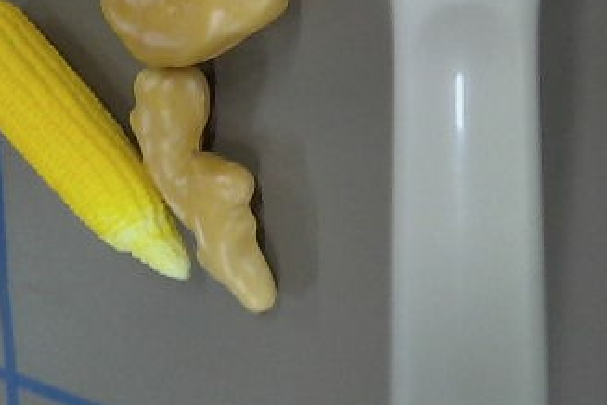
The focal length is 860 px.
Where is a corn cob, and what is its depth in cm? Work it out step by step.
Location: (23, 84)
Opposite edges: (24, 156), (94, 96)
Apparent size = √((94 - 24)² + (156 - 96)²) = 92 px
Physical size ≈ 4.6 cm
Depth = focal length × physical size / apparent size = 860 × 4.6 / 92 = 43.0 cm
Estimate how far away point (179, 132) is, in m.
0.42
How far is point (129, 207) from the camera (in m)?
0.43
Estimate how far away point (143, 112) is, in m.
0.42
